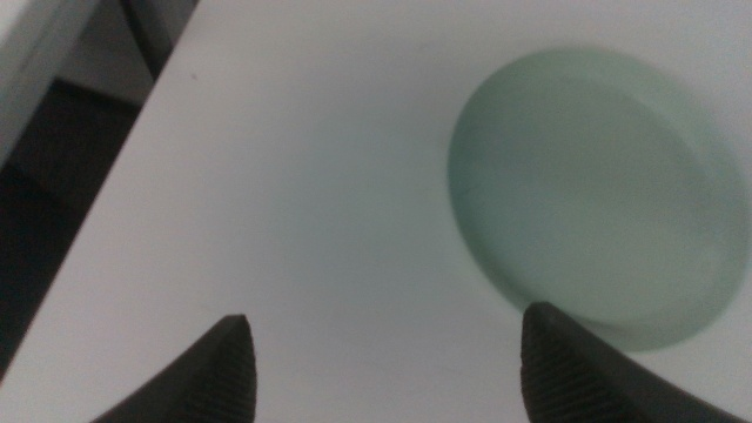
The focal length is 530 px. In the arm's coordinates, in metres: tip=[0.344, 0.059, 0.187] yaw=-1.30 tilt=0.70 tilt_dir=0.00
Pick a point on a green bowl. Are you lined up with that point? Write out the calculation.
Green bowl: pixel (597, 193)
Where the gripper would land if it went straight down: (317, 369)
Error right in the picture ~ 0.175 m
Error up in the picture ~ 0.103 m
Picture right, in the arm's axes = (cos(yaw), sin(yaw)) = (cos(-1.30), sin(-1.30)) = (0.267, -0.964)
Picture up, in the arm's axes = (-sin(yaw), cos(yaw)) = (0.964, 0.267)
Move = error right * picture right + error up * picture up = 0.175 * (0.267, -0.964) + 0.103 * (0.964, 0.267) = (0.146, -0.141) m
Target = tip + move = (0.344, 0.059) + (0.146, -0.141) = (0.490, -0.082) m
Length of the move = sqrt(0.146**2 + (-0.141)**2) = 0.203 m
Lined up (within 0.02 m)? 0.203 >= 0.02, so no
